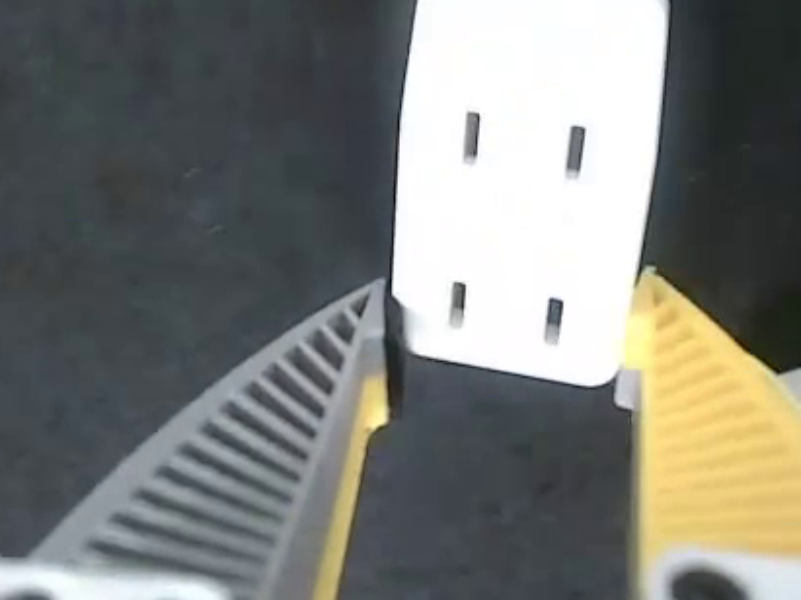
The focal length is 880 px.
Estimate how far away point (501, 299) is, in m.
0.109
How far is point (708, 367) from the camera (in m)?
0.099
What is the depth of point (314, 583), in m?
0.086
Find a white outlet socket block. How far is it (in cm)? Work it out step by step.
Pixel: (529, 147)
Edge pixels: (399, 122), (655, 152)
Size in the image = √((655 − 399)² + (152 − 122)²) = 258 px
Physical size ≈ 3.0 cm
Distance = focal length × physical size ÷ size in the image = 880 × 3.0 ÷ 258 = 10.2 cm
